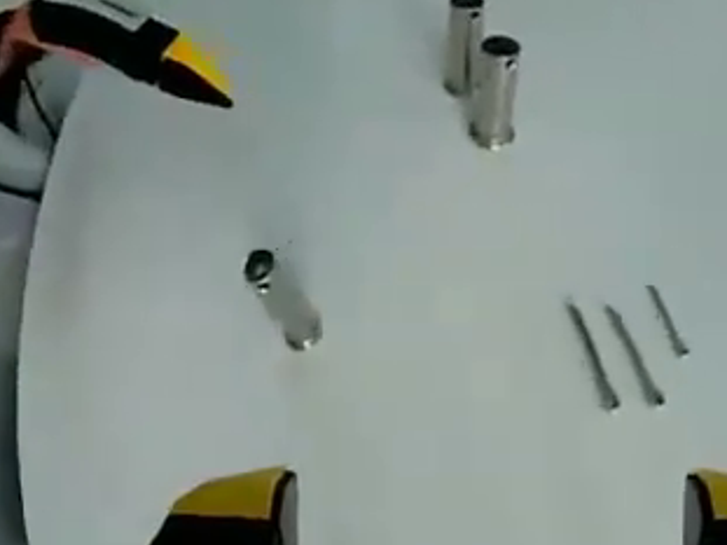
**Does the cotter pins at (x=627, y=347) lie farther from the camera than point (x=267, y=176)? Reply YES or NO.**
NO

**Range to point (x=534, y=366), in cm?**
20 cm

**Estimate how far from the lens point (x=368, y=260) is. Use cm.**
24 cm

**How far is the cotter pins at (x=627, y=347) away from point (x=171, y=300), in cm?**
23 cm

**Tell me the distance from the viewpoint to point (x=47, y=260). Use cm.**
28 cm

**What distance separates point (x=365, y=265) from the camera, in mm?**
240 mm

